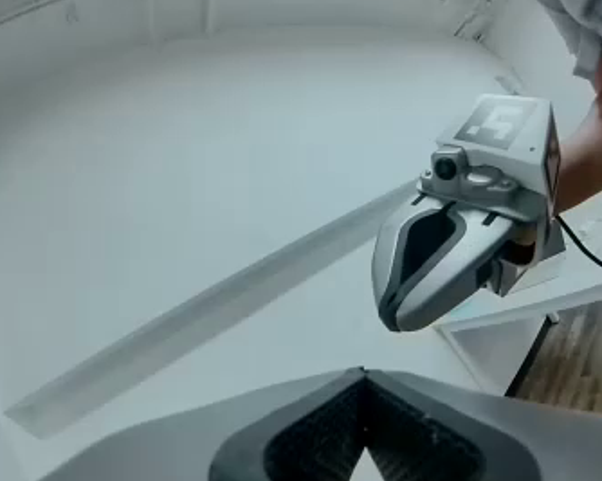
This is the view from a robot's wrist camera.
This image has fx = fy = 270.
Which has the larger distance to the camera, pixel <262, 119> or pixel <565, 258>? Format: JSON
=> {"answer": "pixel <262, 119>"}
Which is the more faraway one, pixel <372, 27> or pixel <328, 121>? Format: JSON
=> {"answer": "pixel <372, 27>"}
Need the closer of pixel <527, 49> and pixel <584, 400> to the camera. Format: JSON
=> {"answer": "pixel <584, 400>"}
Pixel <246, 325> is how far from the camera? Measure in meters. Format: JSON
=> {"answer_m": 1.10}
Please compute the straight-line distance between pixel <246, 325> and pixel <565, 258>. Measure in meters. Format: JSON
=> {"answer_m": 1.30}
